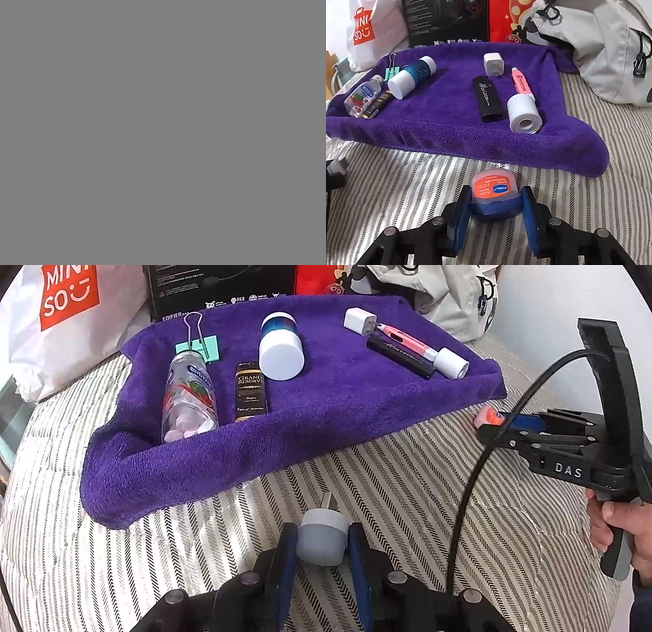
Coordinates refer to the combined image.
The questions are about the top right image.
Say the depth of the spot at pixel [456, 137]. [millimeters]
119 mm
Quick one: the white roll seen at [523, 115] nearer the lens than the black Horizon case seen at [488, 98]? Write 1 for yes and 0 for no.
1
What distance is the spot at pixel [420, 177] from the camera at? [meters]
0.135 m
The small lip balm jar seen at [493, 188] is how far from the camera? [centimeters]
10.5 cm
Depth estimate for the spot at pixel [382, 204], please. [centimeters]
11.6 cm
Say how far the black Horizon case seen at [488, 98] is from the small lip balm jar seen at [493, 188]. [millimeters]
104 mm
